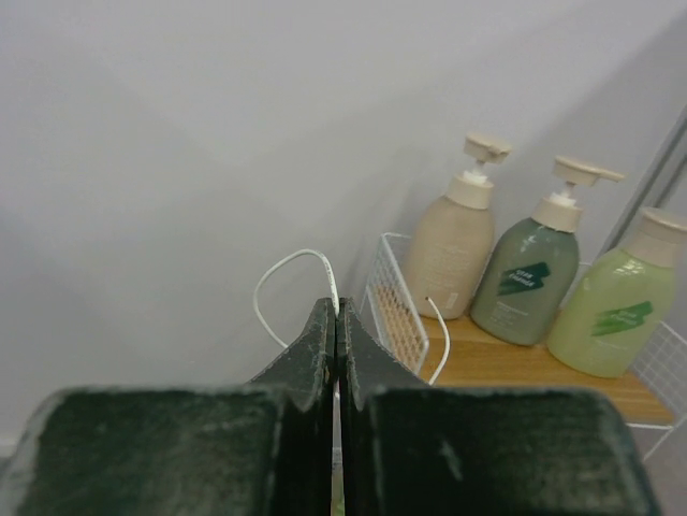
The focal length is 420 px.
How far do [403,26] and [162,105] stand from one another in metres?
0.28

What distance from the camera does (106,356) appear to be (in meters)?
0.62

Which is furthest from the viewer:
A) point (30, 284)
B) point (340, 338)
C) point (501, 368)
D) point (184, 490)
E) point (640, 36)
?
point (30, 284)

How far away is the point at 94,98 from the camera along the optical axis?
451 mm

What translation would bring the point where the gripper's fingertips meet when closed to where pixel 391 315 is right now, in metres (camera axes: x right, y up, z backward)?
(0.058, -0.046, -0.325)

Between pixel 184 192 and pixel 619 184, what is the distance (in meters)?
0.58

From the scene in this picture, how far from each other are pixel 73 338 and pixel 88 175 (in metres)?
0.26

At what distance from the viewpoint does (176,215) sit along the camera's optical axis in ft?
1.73

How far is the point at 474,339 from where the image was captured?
1.551 ft

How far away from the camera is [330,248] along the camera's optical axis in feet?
1.89

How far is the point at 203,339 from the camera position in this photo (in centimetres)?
62.8

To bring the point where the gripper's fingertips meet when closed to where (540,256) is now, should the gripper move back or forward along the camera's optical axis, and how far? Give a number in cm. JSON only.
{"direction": "forward", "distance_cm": 27.7}

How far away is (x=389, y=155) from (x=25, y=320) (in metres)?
0.55

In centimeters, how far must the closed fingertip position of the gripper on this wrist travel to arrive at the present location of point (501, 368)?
34.7

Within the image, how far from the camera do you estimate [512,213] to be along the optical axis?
0.58 meters

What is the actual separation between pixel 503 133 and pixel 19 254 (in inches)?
24.82

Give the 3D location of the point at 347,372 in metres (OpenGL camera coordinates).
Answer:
(0.001, -0.023, -0.086)

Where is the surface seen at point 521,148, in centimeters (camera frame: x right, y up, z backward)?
(22.9, 14.0, -53.3)

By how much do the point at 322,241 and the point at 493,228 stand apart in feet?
0.73

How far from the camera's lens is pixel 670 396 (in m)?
0.43

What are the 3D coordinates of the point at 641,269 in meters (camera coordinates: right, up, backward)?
(0.288, -0.010, -0.399)

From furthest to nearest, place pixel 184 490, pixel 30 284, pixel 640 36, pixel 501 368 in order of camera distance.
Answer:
pixel 30 284 → pixel 640 36 → pixel 501 368 → pixel 184 490

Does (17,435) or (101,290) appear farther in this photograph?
(17,435)

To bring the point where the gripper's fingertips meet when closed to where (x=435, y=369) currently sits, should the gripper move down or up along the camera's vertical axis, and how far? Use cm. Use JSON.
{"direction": "down", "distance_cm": 9.1}

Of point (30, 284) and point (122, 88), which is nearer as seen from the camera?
point (122, 88)

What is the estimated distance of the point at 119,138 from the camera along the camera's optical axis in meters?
0.47

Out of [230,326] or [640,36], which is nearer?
[640,36]
